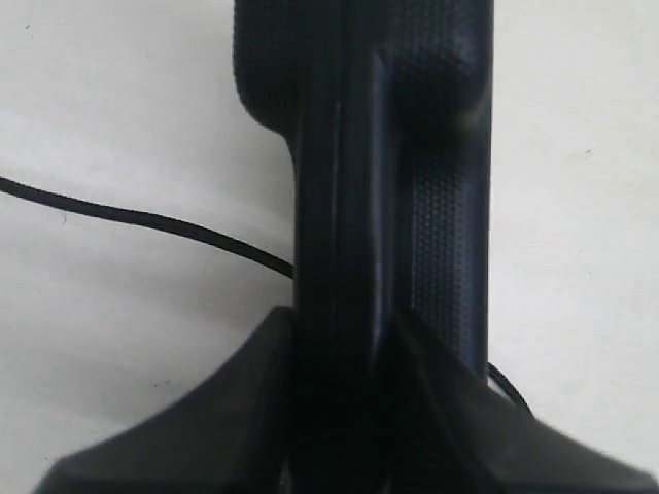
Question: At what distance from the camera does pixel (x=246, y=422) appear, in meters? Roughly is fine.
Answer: Around 0.07m.

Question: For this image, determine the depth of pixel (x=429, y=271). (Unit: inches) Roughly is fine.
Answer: Around 5in.

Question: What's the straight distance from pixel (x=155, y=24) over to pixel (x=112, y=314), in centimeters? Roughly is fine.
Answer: Around 16cm.

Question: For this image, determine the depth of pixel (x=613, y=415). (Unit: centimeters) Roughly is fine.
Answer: Around 36cm.

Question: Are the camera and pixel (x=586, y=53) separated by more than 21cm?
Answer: Yes.

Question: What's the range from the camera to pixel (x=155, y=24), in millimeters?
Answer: Around 278mm.

